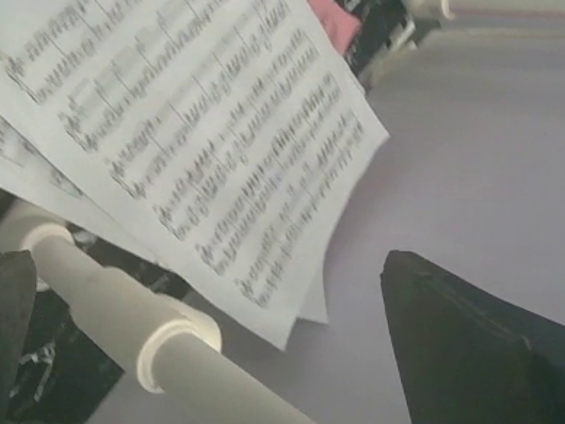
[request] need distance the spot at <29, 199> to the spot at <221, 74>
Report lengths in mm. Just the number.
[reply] 147
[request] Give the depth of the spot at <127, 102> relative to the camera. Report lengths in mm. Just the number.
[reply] 373
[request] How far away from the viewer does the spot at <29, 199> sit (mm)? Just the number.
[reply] 344
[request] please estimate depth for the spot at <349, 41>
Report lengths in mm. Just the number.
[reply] 550
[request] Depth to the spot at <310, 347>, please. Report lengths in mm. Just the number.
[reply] 457
